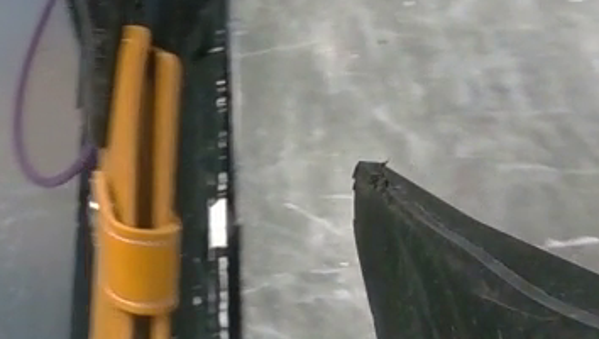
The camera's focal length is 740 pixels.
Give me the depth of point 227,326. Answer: 445mm
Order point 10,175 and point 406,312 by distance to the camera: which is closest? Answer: Point 406,312
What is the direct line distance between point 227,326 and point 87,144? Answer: 172mm
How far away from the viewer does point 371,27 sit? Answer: 456mm
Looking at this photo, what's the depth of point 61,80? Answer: 551mm
